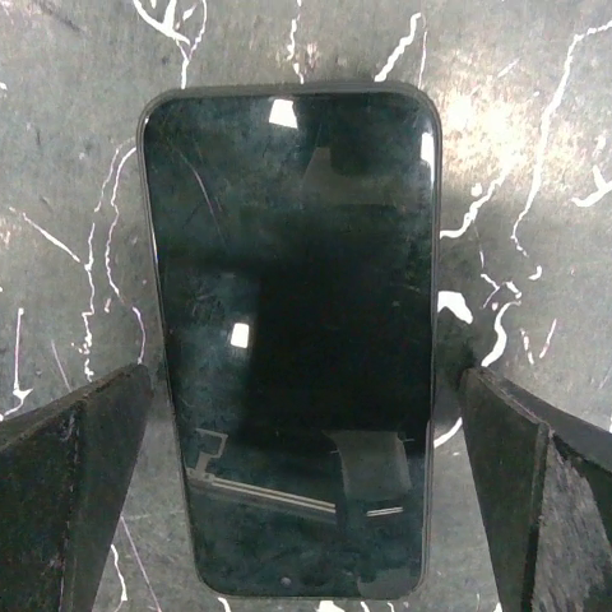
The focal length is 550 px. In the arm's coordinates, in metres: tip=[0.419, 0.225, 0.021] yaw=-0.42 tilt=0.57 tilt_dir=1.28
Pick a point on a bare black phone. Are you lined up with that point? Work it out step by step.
Bare black phone: at (293, 320)
Going straight down, the gripper lands at: (302, 377)
Gap right in the image: about -0.001 m
Gap up in the image: about 0.017 m
Image right, in the arm's axes = (cos(yaw), sin(yaw)) = (cos(-0.42), sin(-0.42)) = (0.913, -0.408)
Image up, in the arm's axes = (-sin(yaw), cos(yaw)) = (0.408, 0.913)
Move = gap right * image right + gap up * image up = -0.001 * (0.913, -0.408) + 0.017 * (0.408, 0.913) = (0.006, 0.016) m
Target = tip + move = (0.419, 0.225) + (0.006, 0.016) = (0.425, 0.241) m
Length of the move = sqrt(0.006^2 + 0.016^2) = 0.017 m
Lined up (within 0.02 m)? 0.017 < 0.02, so yes
